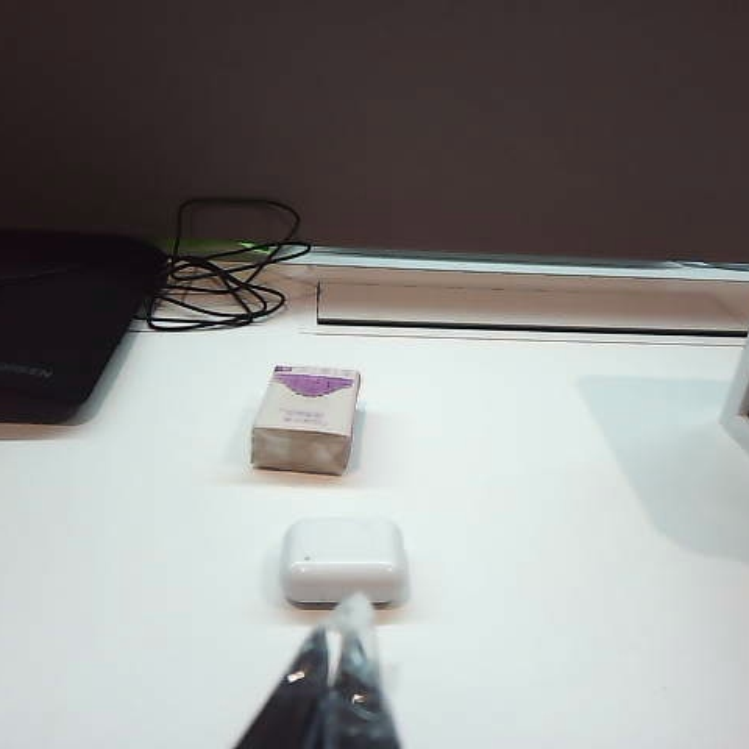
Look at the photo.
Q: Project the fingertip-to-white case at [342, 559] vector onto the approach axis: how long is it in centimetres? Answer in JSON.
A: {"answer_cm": 17.1}
